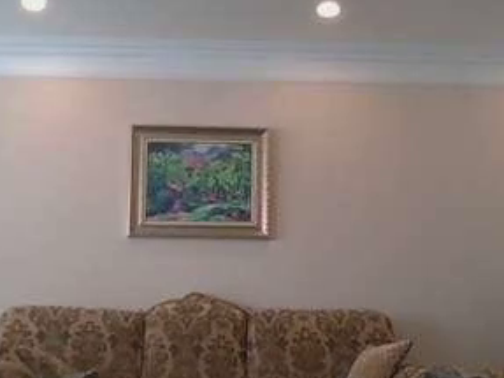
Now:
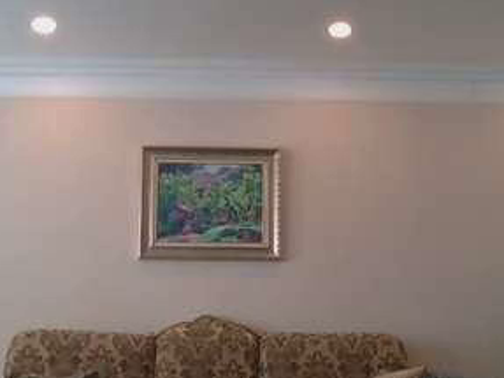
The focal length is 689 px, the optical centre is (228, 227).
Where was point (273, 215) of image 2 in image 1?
[261, 194]
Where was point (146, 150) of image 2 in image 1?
[136, 129]
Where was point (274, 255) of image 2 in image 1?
[263, 234]
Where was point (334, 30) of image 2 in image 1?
[323, 10]
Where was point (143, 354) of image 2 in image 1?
[131, 329]
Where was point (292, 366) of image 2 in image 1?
[280, 341]
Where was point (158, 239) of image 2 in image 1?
[148, 218]
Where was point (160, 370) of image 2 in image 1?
[149, 345]
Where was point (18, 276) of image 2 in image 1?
[7, 254]
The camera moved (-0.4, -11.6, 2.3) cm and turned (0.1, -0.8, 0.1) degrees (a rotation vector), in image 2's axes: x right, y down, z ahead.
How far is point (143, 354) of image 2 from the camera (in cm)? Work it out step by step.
Same point in image 1: (131, 329)
Lens distortion: small
Without the rotation = (131, 329) rotated by (-0.1, 0.8, -0.1) degrees = (141, 330)
Parallax in y = 330 - 354 = -24 px
Pixels from centre = 330 - 227 = 103 px
Depth = (focal length × move down - pixels from centre × move ahead) / parallax = (689 × (-11.6) - 103 × 2.3) / (-24) = (-7992.4 - 236.9) / (-24) = -8229.3 / (-24) = 342.9 cm
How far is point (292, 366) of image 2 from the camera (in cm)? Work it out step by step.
Same point in image 1: (280, 341)
Lens distortion: small
Without the rotation = (280, 341) rotated by (-0.1, 0.8, -0.1) degrees = (290, 342)
Parallax in y = 342 - 366 = -24 px
Pixels from centre = 342 - 227 = 115 px
Depth = (focal length × move down - pixels from centre × move ahead) / parallax = (689 × (-11.6) - 115 × 2.3) / (-24) = (-7992.4 - 264.5) / (-24) = -8256.9 / (-24) = 344.0 cm
